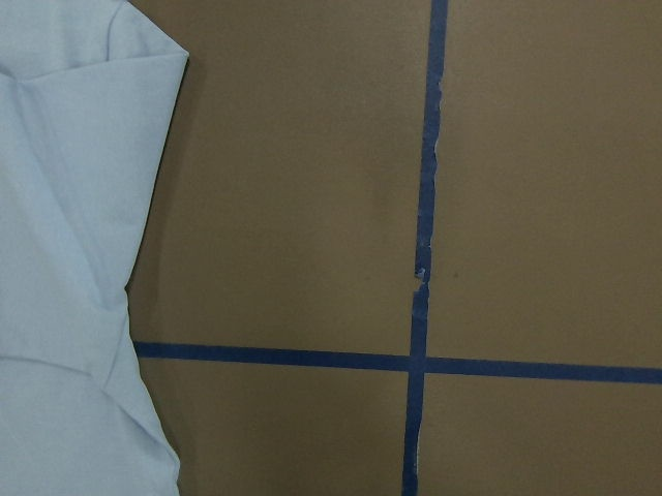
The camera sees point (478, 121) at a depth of 294 millimetres.
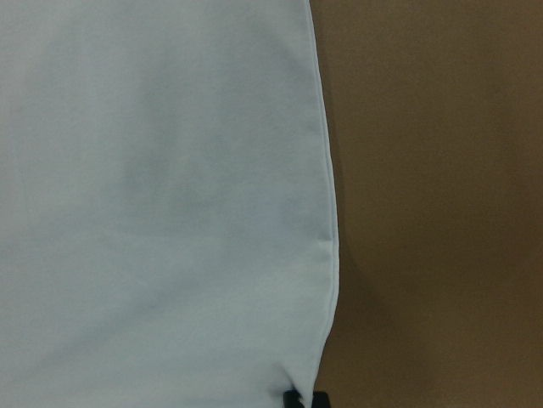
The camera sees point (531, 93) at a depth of 206 millimetres.
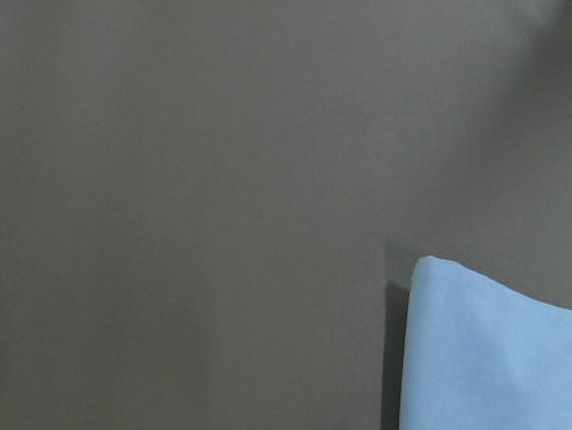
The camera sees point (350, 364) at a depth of 286 millimetres.
